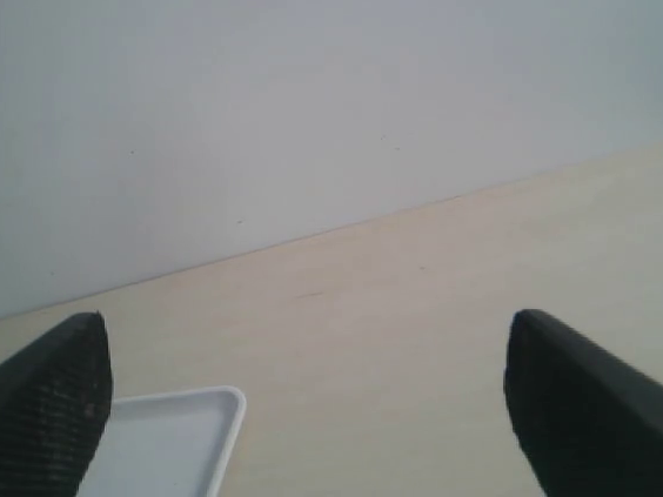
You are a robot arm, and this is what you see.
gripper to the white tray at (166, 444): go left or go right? left
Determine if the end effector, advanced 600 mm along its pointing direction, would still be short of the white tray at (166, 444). no
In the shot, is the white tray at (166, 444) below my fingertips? yes
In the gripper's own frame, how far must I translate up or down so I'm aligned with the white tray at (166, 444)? down: 266 mm
